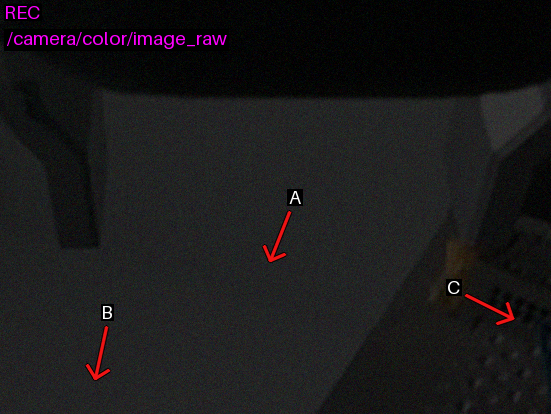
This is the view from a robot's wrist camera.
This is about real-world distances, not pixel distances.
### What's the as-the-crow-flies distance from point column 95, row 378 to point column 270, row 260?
33.9 centimetres.

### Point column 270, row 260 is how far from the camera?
168.0 centimetres.

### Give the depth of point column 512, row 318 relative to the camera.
33.8 centimetres.

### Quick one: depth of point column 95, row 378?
157.1 centimetres.

